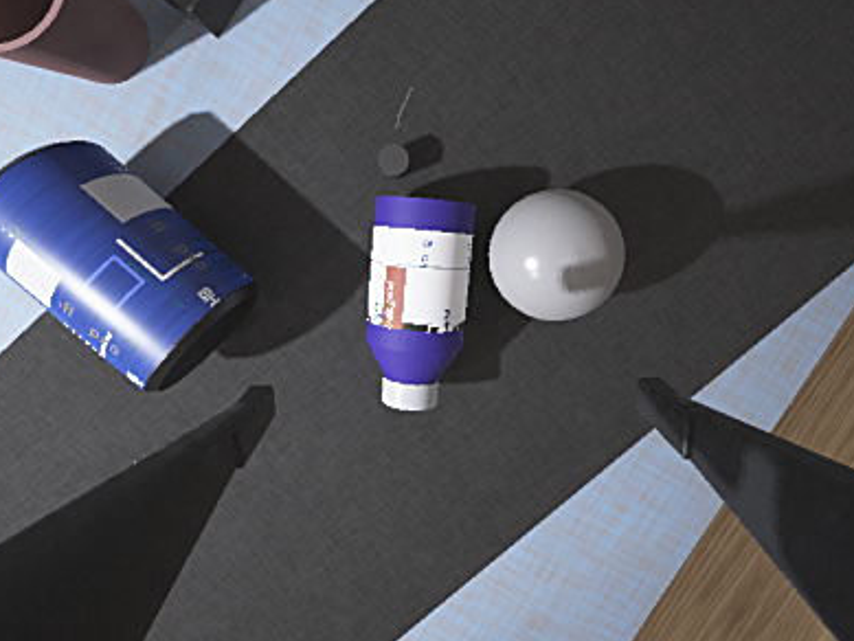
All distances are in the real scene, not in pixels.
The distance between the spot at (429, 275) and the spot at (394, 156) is 7.1 centimetres.
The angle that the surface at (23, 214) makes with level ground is 7 degrees.
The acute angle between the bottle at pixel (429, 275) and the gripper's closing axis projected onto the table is 84 degrees.
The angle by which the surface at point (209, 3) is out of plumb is 1 degree.
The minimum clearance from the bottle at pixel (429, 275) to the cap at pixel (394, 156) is 1.3 centimetres.
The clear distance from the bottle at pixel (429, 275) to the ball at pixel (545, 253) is 0.9 centimetres.
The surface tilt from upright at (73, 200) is 55 degrees.
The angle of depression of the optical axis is 80 degrees.
